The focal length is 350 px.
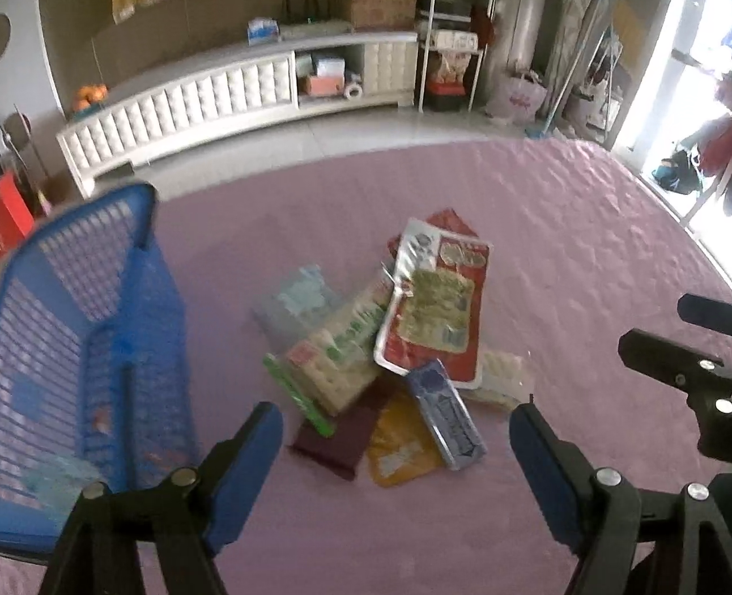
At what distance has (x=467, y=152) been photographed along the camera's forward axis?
474 mm

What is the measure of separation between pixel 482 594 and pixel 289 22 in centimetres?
189.1

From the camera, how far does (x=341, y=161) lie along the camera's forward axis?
0.45m

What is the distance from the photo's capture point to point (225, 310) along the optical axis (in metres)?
0.30

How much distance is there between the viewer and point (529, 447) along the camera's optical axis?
9.2 cm

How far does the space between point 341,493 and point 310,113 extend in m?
1.58

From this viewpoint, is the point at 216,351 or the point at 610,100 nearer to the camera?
the point at 216,351

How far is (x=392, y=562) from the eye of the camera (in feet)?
0.59

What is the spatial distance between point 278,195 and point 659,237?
0.55m

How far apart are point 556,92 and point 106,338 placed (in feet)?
6.69

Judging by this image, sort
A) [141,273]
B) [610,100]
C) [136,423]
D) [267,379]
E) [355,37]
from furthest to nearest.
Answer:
[610,100] > [355,37] > [267,379] > [141,273] > [136,423]

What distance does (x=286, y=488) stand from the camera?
0.21 m

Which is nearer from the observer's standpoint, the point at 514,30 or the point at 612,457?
the point at 612,457

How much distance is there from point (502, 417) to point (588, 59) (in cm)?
215.0

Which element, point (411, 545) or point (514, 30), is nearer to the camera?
point (411, 545)

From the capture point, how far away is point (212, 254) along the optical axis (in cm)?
34.4

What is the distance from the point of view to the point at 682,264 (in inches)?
13.78

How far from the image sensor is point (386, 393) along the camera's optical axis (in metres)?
0.25

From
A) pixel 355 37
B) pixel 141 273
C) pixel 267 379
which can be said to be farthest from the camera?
pixel 355 37

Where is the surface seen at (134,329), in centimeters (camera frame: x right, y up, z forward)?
(-12.4, -1.5, 15.5)

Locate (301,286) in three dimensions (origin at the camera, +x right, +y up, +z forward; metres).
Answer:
(-0.053, 0.009, 0.282)

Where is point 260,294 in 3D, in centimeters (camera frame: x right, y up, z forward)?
(-9.7, 0.3, 31.1)

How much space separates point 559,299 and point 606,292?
0.07 m
